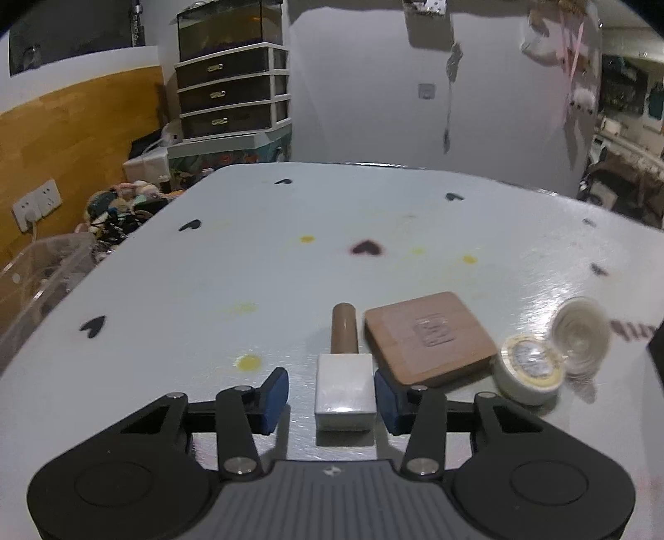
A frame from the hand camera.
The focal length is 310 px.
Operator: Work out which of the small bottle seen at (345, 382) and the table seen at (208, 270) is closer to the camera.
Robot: the small bottle
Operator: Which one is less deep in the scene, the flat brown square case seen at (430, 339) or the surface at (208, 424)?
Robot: the surface at (208, 424)
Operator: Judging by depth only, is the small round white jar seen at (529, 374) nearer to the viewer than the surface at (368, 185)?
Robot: yep
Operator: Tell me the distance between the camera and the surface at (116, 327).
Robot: 21.9 centimetres
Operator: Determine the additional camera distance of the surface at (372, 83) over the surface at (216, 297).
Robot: 58.9 centimetres
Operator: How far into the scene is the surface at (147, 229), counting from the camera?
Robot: 35.5 centimetres
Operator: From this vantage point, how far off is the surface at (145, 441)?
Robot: 6.1 centimetres
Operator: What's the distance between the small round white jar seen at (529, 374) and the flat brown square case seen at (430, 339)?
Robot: 6.9 centimetres
